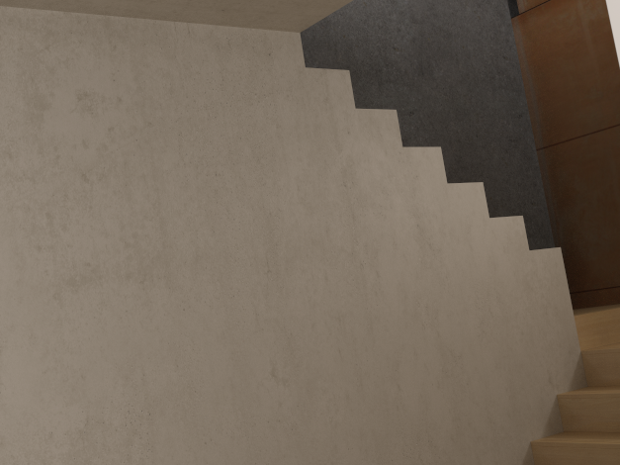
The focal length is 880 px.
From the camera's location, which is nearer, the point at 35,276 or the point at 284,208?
the point at 35,276

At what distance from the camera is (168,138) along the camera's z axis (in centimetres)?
335

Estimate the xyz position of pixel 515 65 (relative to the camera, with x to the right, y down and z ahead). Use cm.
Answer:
(139, -113, 598)

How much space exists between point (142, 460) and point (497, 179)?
3351 mm

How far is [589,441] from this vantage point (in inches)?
159

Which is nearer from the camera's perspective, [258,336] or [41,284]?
[41,284]

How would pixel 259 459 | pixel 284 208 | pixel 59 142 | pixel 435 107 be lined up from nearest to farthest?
pixel 59 142 → pixel 259 459 → pixel 284 208 → pixel 435 107

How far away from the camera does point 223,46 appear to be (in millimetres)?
3581

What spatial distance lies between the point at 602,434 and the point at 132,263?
2375 mm

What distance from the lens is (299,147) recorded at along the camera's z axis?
3.72 metres

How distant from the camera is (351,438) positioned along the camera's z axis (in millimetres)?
3625

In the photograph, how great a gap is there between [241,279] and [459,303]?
119 cm

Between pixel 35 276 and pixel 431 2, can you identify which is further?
pixel 431 2

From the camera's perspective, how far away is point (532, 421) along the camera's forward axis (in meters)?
4.28

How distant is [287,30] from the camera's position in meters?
3.78

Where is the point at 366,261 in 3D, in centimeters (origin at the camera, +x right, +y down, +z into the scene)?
(24, 13, 384)

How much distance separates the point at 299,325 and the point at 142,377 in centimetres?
72

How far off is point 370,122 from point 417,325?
0.94 meters

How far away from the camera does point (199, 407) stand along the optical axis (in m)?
3.24

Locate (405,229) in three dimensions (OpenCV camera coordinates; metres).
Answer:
(0.43, -0.02, 4.01)

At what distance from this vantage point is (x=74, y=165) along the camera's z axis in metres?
3.10

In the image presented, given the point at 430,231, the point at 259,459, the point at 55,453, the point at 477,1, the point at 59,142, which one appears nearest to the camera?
the point at 55,453

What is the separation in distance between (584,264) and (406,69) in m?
1.71
